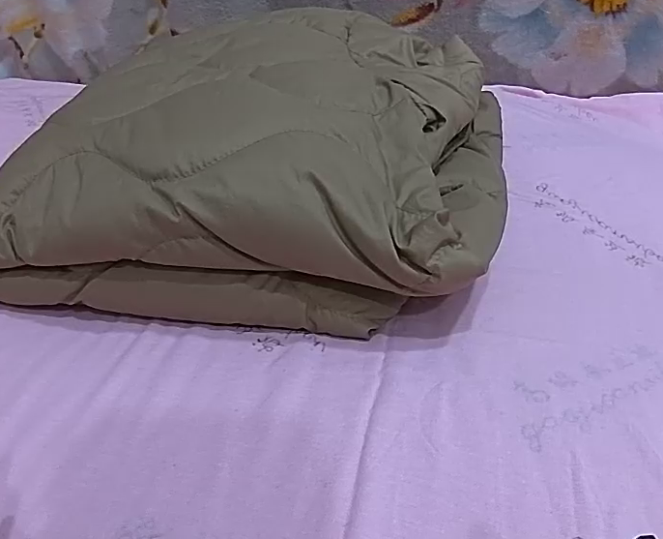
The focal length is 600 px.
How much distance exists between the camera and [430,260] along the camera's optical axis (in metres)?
0.23

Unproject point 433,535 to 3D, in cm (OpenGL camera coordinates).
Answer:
(2.9, -7.7, -15.9)

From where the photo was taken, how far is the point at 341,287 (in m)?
0.25

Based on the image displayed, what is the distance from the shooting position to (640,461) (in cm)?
17.9

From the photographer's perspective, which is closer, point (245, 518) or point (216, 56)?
point (245, 518)

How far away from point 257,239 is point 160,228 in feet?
0.14

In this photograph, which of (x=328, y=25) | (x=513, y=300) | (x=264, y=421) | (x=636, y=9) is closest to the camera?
(x=264, y=421)

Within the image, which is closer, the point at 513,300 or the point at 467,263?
the point at 467,263

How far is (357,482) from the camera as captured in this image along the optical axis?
7.08 inches

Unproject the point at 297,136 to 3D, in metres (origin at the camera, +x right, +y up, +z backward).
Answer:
(-0.016, 0.058, -0.256)

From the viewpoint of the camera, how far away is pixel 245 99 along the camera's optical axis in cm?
28.6

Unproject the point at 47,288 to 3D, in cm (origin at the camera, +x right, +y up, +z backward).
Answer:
(-13.9, -0.4, -27.2)

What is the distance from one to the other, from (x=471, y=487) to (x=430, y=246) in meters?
0.10

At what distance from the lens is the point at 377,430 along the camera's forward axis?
7.93 inches

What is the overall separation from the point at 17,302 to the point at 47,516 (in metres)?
0.15

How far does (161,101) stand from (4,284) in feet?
0.40

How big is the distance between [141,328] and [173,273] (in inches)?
1.31

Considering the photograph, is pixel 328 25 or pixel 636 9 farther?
pixel 636 9

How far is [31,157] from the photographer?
0.29 m

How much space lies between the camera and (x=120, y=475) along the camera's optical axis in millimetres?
185

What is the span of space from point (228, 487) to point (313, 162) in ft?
0.43

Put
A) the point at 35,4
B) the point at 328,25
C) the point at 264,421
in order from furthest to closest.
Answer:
the point at 35,4 > the point at 328,25 > the point at 264,421

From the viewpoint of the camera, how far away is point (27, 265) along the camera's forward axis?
27.7 cm
